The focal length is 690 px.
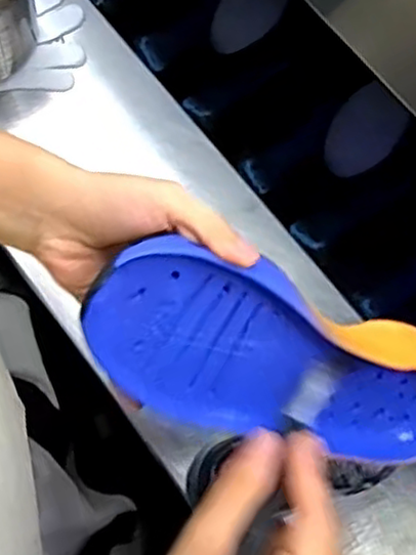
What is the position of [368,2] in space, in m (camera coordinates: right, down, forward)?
(0.186, -0.319, 0.766)

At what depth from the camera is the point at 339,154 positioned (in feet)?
2.573

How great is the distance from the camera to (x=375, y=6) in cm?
76.2

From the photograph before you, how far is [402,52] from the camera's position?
0.745 m

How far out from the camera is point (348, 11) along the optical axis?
2.558ft

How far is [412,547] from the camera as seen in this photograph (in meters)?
0.701

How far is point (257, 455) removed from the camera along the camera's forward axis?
332 mm

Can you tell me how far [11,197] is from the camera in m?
0.334

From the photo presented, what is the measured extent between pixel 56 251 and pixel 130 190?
0.160ft

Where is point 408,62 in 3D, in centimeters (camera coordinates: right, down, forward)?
(22.0, -23.7, 74.2)

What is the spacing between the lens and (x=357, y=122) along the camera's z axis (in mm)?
780

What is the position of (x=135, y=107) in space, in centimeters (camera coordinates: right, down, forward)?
(-7.9, -18.6, 72.5)

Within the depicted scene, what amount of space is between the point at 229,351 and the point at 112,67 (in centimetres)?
45.7

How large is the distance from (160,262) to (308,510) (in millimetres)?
122

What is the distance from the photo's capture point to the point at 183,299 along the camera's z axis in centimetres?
35.3
